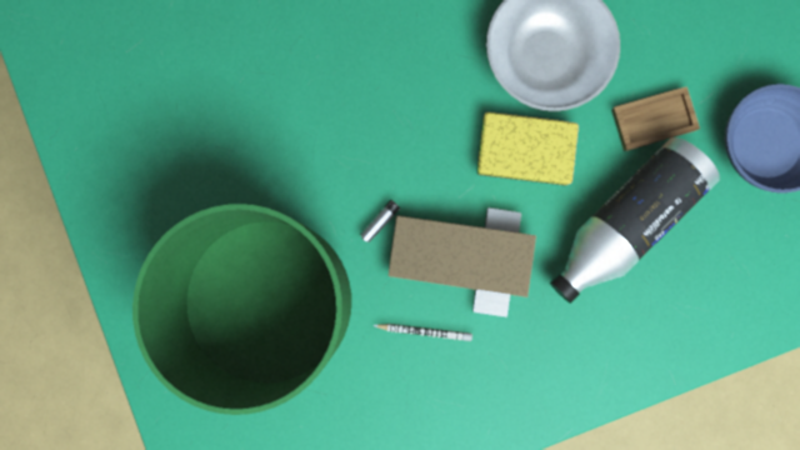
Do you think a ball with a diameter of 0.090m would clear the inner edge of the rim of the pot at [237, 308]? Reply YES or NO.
YES
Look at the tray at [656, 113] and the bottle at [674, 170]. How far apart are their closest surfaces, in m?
0.007
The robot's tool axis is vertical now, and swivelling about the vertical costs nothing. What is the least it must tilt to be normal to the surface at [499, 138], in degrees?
0
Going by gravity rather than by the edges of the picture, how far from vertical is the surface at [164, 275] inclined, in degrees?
0
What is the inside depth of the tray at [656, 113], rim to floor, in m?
0.008
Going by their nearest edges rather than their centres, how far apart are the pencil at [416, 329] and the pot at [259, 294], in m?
0.026
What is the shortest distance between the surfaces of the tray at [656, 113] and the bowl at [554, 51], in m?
0.032
